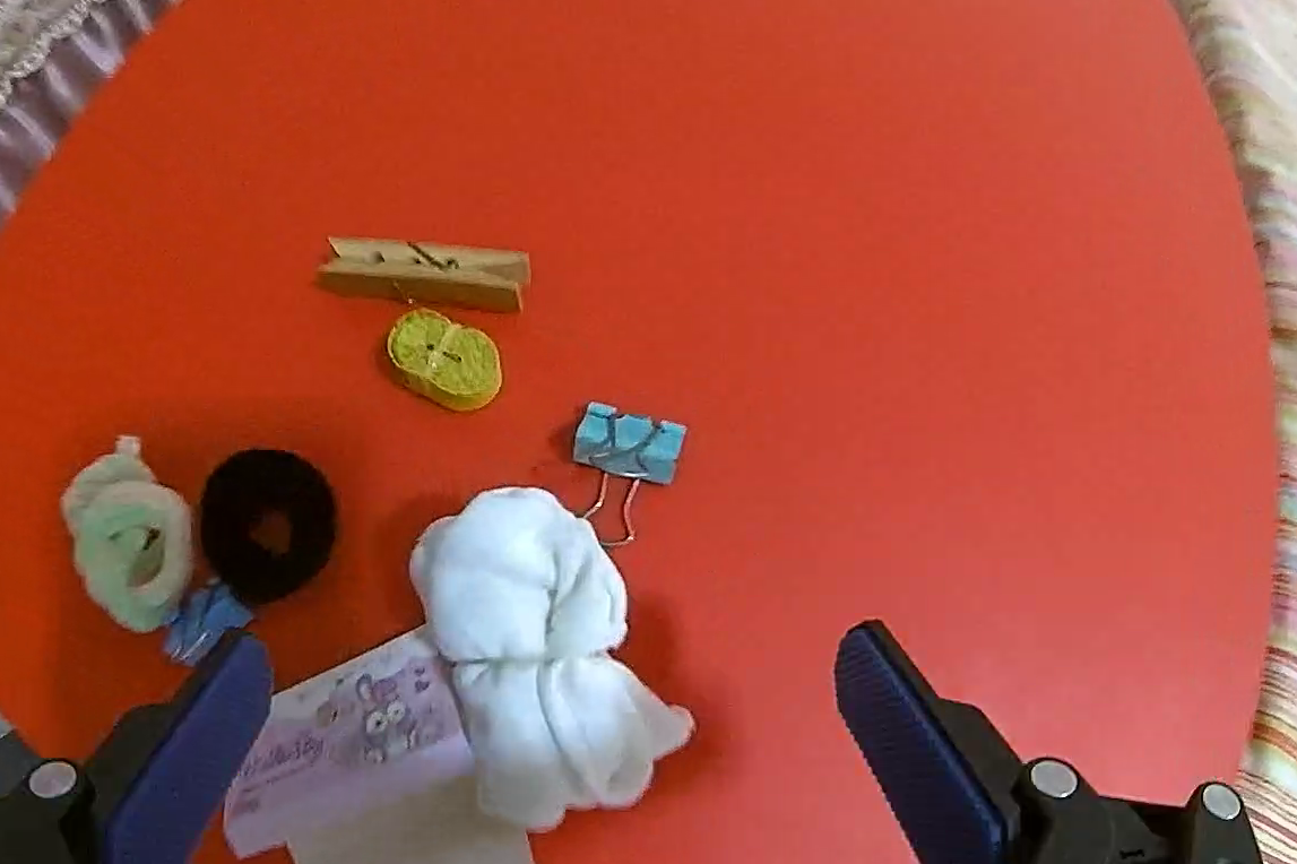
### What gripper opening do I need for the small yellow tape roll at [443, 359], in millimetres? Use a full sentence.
Width-wise, the small yellow tape roll at [443, 359] comes in at 20 mm.

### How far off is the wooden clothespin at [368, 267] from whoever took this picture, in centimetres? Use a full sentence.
Seen from the camera, the wooden clothespin at [368, 267] lies at a depth of 18.6 cm.

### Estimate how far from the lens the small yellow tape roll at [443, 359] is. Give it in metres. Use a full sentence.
Relative to the camera, the small yellow tape roll at [443, 359] sits at a depth of 0.173 m.

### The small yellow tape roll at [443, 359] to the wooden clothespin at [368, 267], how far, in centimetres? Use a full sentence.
Measured point to point, the small yellow tape roll at [443, 359] and the wooden clothespin at [368, 267] are 3.9 cm apart.

